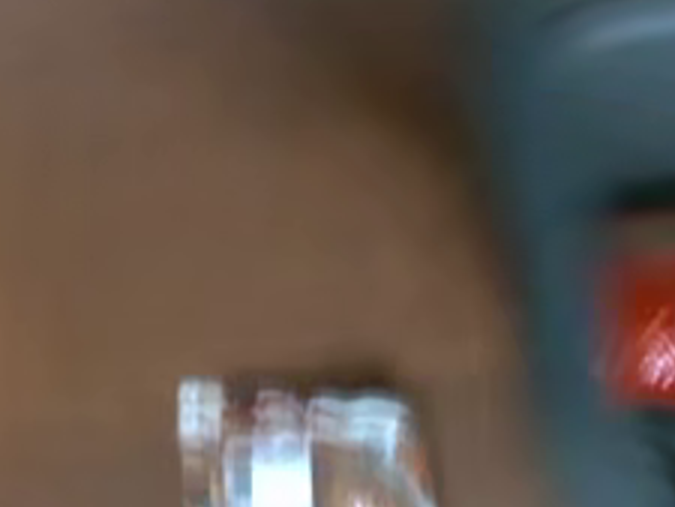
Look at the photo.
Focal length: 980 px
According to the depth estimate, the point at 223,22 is 54.8 centimetres from the camera.
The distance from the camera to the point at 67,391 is 49.9 centimetres.
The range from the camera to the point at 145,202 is 52.4 centimetres.
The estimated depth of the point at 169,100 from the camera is 53.9 centimetres.
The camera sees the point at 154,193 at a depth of 52.4 centimetres.
